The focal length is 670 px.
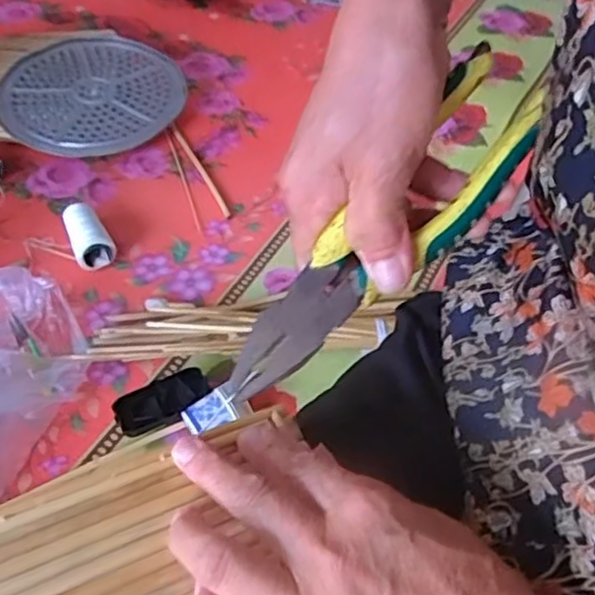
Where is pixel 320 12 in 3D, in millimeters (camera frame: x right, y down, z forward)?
(49, -608, 1428)

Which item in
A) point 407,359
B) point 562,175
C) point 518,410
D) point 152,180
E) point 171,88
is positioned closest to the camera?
point 562,175

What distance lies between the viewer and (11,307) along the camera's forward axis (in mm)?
864

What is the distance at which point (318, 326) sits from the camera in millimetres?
302

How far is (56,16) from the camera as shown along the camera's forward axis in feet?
4.71

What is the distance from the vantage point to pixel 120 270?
0.93 meters

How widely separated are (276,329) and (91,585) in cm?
13.1

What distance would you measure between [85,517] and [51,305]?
1.911 feet

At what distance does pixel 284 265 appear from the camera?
921 mm

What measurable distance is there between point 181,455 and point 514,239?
0.23 m

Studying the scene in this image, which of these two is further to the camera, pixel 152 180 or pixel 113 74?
pixel 113 74

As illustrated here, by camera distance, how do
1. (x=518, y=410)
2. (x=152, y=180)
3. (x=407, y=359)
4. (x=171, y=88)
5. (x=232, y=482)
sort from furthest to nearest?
(x=171, y=88) → (x=152, y=180) → (x=407, y=359) → (x=518, y=410) → (x=232, y=482)

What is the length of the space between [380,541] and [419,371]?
140mm

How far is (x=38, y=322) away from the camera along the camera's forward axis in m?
0.84

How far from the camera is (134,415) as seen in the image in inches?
29.45

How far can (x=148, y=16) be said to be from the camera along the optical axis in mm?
1432

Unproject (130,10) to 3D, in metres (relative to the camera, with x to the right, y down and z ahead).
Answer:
(-0.364, -0.626, 1.448)

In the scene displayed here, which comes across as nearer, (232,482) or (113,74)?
(232,482)

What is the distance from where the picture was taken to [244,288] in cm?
89.7

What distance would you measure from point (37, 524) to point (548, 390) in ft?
0.76

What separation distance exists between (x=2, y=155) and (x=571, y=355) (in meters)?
1.01

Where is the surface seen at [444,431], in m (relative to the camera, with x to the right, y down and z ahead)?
(0.073, 0.067, 0.335)

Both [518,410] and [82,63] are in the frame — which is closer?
[518,410]
